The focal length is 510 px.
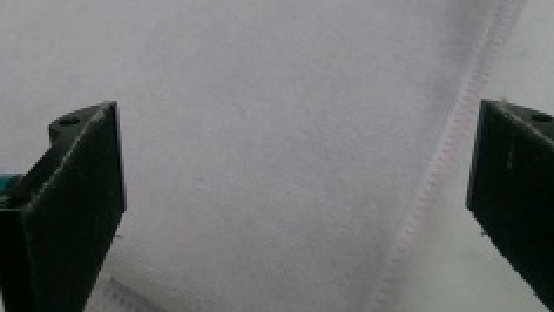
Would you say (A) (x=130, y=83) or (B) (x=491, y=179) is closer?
(B) (x=491, y=179)

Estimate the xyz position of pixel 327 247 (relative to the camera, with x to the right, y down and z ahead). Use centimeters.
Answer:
(1.4, 2.5, 14.7)

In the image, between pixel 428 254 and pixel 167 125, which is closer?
pixel 428 254

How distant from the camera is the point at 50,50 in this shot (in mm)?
196

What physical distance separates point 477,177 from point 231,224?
74 millimetres

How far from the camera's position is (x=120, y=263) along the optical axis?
145mm

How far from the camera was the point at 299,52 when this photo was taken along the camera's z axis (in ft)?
0.631

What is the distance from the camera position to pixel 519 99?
17.7cm

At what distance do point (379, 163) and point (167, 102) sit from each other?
7.5 centimetres

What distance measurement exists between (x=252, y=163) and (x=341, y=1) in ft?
0.287

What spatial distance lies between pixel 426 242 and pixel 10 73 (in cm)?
16.0

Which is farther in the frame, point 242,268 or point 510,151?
point 242,268

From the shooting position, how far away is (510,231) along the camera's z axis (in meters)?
0.093

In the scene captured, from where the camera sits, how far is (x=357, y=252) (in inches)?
5.76

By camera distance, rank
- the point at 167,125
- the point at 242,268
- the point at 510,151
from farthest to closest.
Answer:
the point at 167,125
the point at 242,268
the point at 510,151

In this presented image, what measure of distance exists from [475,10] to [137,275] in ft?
0.528

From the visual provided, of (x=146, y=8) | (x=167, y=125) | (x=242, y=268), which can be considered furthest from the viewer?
(x=146, y=8)

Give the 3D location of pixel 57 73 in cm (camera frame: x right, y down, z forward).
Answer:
(-8.4, -3.1, 18.8)

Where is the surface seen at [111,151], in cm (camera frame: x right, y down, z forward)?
(-3.1, -0.1, 9.5)

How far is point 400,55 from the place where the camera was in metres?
0.191

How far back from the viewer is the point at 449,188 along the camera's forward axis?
0.158 m

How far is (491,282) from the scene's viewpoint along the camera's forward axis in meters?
0.141
